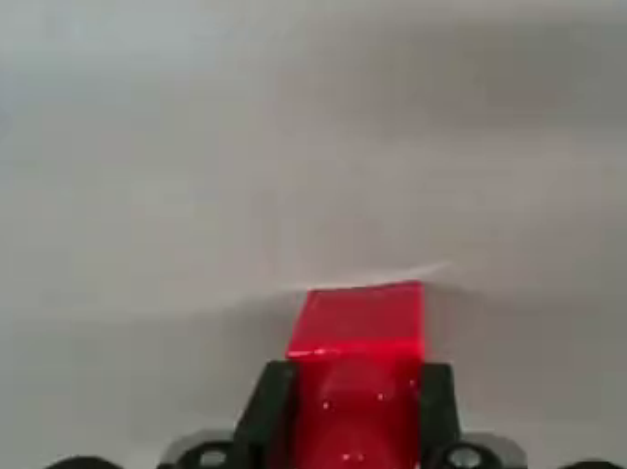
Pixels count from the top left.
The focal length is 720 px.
The carried red block seen at 359,328 and pixel 140,374 are 7.1 cm apart.
The carried red block seen at 359,328 sits 17.1 cm from the camera.
Pixel 146,374 is more remote from the camera than pixel 532,129 by 2.9 cm.
Of the two, pixel 447,157 and pixel 363,366, the one nearest the camera is pixel 363,366.
Along the camera's viewing axis, pixel 140,374 is 20.8 cm out.
Seen from the camera, pixel 361,194 lies at a depth of 18.8 cm.
The distance from the camera to pixel 421,203 comes out to 18.7 cm.
